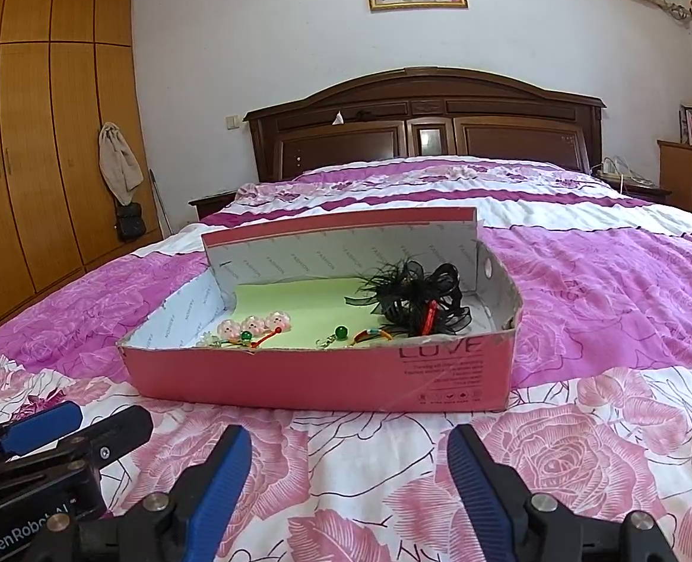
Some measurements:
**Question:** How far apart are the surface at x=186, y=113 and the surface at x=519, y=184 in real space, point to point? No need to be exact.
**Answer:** 206 cm

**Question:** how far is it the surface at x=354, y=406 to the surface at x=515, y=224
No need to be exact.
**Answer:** 51 cm

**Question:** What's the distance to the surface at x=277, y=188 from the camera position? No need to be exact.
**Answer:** 150 cm

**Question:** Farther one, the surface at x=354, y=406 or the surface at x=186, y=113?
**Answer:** the surface at x=186, y=113

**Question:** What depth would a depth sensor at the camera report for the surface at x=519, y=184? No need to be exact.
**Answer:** 107 cm

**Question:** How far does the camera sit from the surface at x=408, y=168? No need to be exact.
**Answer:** 148 cm

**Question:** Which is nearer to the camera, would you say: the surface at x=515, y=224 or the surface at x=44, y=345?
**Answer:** the surface at x=44, y=345

